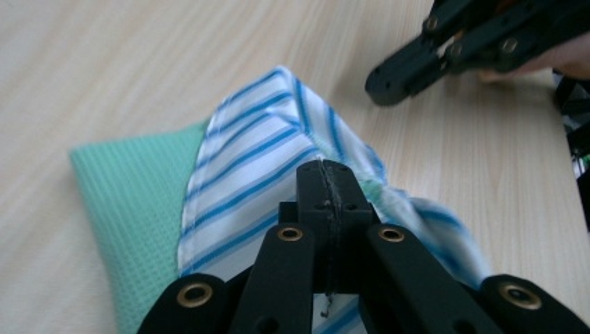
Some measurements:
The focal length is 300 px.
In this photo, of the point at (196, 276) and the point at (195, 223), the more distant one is the point at (195, 223).
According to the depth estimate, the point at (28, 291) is 12 cm from the camera.
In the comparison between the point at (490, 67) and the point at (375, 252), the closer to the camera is the point at (375, 252).
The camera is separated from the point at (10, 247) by 12 cm.
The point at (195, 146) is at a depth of 16 cm.
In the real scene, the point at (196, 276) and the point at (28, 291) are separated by 11 cm, point to point.
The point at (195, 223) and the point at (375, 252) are 8 cm apart.
